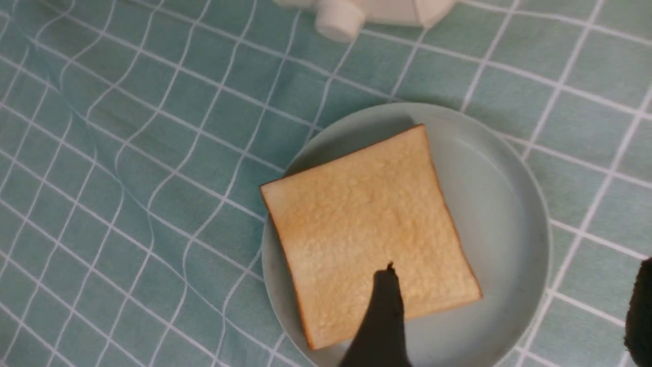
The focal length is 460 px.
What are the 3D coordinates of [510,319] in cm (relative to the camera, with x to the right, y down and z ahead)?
(10.4, 7.6, 27.6)

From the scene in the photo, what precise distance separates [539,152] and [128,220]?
0.324 m

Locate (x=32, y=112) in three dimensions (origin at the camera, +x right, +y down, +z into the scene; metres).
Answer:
(-0.300, -0.078, 0.459)

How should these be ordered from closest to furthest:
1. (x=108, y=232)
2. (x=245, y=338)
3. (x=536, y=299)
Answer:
1. (x=536, y=299)
2. (x=245, y=338)
3. (x=108, y=232)

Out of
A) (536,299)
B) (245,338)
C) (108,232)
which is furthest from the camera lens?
(108,232)

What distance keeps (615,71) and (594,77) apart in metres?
0.012

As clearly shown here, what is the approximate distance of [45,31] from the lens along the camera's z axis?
0.442 metres

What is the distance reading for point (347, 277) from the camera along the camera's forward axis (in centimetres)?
28.8

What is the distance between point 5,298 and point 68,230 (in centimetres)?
9.5

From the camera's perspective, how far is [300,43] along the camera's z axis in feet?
1.173

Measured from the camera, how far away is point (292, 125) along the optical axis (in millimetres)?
352

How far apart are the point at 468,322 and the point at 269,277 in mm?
136

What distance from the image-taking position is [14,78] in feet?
1.566

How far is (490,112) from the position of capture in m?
0.302

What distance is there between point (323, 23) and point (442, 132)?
107 mm

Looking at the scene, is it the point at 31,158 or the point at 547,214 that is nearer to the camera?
the point at 547,214

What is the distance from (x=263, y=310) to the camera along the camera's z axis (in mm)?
333

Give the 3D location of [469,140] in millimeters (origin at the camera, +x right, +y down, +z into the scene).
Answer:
(86, -33, 299)

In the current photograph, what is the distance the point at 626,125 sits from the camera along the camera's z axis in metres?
0.274

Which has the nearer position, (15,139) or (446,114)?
(446,114)

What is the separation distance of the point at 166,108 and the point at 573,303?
342mm

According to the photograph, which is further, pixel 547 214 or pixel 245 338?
pixel 245 338

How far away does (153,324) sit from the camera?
0.370 metres
